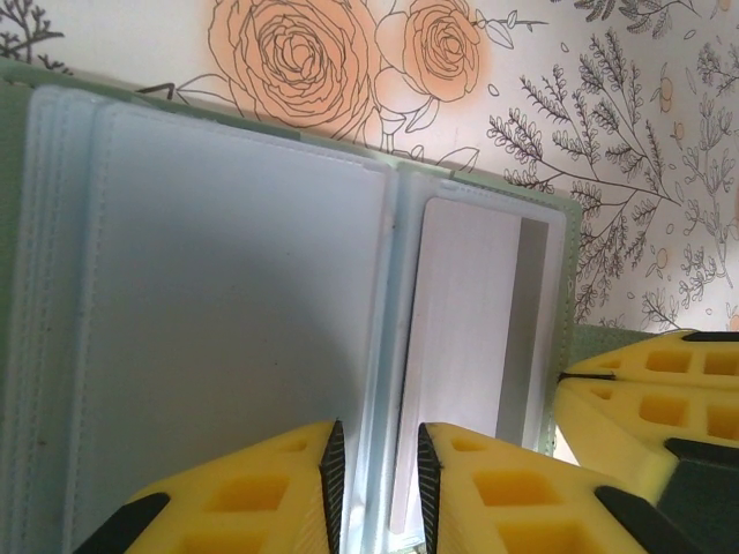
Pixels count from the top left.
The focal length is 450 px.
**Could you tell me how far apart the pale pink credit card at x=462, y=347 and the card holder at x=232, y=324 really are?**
6.3 centimetres

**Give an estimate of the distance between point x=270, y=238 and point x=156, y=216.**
2.1 centimetres

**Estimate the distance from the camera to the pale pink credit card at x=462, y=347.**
12.2 centimetres

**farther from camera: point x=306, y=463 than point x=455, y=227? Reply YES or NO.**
NO

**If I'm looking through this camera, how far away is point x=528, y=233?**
13.2 centimetres

